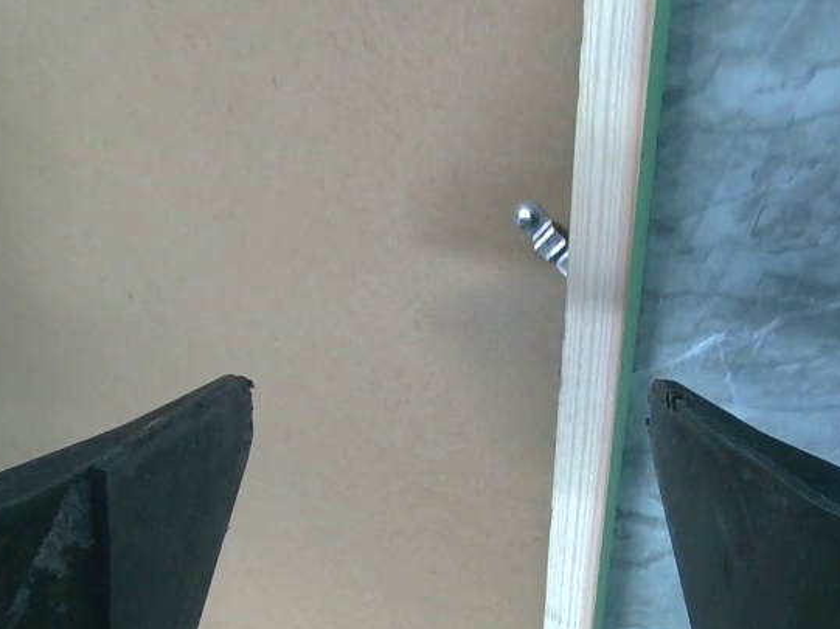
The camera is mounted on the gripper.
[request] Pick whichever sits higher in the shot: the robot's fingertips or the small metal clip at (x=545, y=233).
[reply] the small metal clip at (x=545, y=233)
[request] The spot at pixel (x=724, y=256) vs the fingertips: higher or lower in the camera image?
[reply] higher
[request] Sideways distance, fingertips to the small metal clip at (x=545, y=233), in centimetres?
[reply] 2.4 to the right
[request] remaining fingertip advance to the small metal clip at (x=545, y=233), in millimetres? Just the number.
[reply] 44
